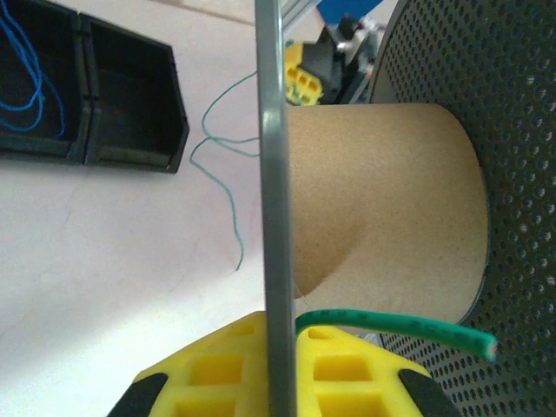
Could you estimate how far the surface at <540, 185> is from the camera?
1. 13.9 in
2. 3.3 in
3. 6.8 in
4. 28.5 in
2.
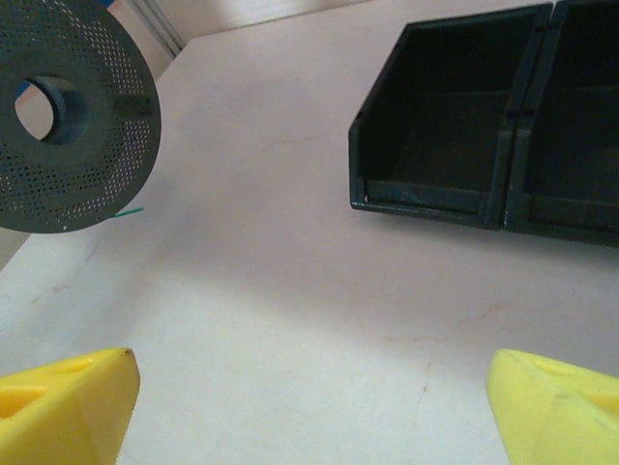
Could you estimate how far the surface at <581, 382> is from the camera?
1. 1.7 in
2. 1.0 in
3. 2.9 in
3.
